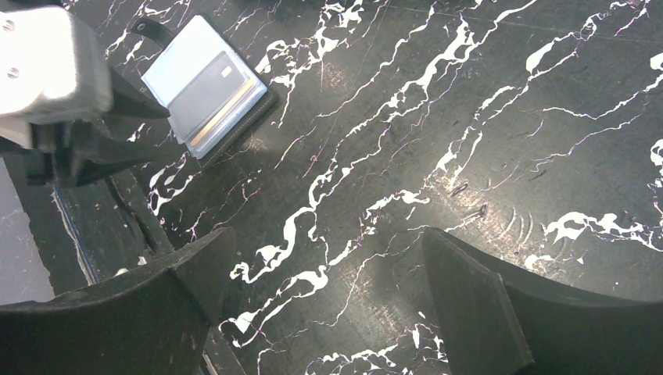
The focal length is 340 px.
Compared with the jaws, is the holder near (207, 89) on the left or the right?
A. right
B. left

B. left

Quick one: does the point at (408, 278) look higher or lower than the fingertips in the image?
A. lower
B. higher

A. lower

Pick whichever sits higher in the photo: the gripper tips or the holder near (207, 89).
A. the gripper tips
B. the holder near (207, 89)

B. the holder near (207, 89)

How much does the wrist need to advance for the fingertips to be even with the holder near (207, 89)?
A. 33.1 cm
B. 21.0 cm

B. 21.0 cm

